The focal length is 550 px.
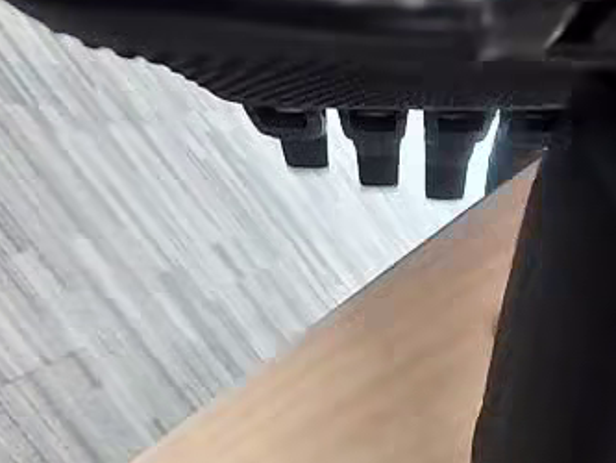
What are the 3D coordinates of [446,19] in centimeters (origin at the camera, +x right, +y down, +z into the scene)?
(1.2, -1.9, 4.8)

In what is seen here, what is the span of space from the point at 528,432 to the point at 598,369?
1.2 cm

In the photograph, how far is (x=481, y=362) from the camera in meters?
0.085

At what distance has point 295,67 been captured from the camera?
0.065 m

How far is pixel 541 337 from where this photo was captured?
54mm

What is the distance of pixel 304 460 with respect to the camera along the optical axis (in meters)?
0.096

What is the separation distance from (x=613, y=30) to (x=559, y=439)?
1.57 inches

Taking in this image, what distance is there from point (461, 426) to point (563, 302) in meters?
0.043

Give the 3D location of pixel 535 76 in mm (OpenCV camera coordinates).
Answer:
(25, -17, 57)

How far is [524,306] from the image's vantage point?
0.188 feet

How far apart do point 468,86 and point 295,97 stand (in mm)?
26

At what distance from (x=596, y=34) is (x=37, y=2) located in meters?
0.053

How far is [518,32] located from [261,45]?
2.6cm

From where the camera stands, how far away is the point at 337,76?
6.7 centimetres

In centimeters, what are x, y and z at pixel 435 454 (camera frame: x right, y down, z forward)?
(2.1, 3.6, 8.7)

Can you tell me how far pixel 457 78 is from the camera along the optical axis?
0.061m

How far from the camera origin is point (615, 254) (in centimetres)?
4.5

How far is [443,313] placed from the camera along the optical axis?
0.089 metres
